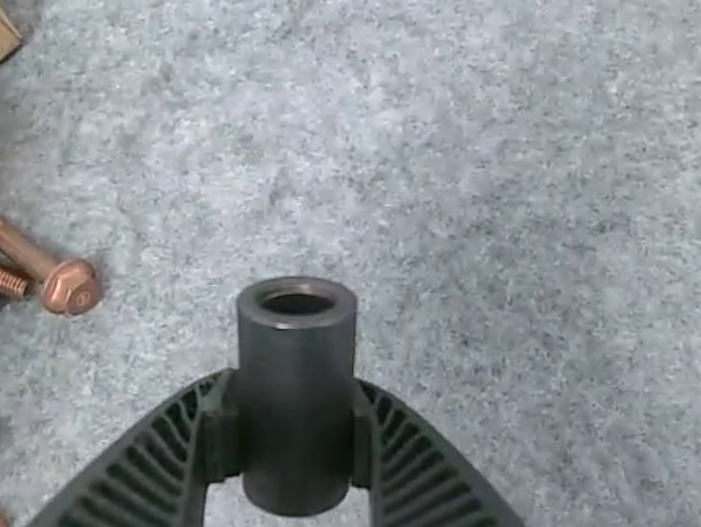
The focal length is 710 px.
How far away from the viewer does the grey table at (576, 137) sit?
24.4 cm
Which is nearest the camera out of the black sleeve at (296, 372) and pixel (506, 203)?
the black sleeve at (296, 372)
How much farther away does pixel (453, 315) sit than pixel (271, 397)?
12.3 cm
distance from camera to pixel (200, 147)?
26.3 cm
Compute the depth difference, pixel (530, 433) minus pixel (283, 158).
-4.4 cm
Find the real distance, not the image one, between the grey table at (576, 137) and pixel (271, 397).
17.6 cm
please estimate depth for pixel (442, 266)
23.5 cm
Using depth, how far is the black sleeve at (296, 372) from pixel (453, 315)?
13.2 cm
